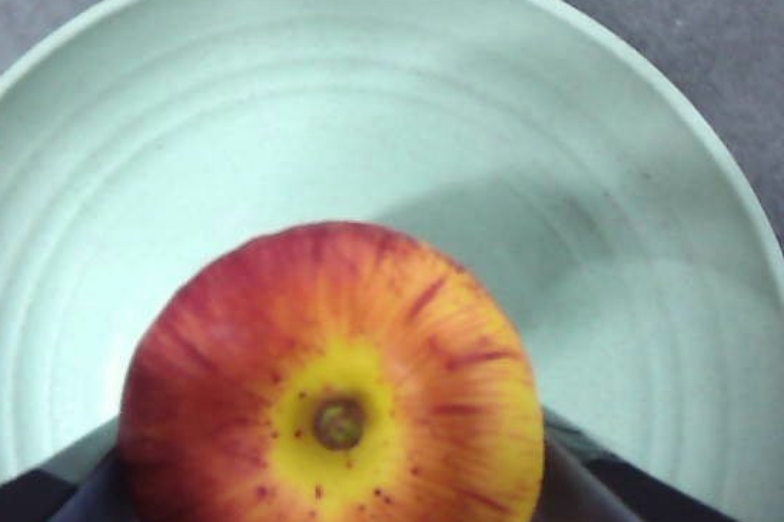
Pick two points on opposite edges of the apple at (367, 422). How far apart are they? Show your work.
Actual size ≈ 6.2 cm
Endpoints: (120, 431), (542, 417)
Apparent size = √((542 − 120)² + (431 − 417)²) = 422 px
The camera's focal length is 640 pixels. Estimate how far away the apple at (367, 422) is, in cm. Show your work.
Depth = focal length × actual size ÷ apparent size = 640 × 6.2 ÷ 422 = 9.4 cm
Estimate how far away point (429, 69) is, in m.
0.158
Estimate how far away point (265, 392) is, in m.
0.087
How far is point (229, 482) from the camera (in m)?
0.087
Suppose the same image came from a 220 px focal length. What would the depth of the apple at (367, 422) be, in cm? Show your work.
Depth = focal length × actual size ÷ apparent size = 220 × 6.2 ÷ 422 = 3.2 cm
